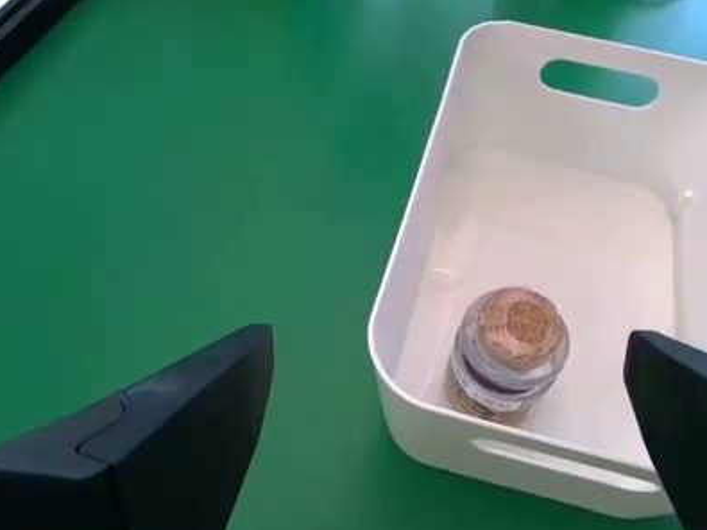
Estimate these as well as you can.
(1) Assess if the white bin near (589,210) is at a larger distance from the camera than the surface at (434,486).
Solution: Yes
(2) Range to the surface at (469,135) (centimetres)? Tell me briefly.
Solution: Maybe 31.8 cm.
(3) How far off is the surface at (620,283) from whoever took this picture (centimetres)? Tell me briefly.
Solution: It's roughly 28.1 cm from the lens.
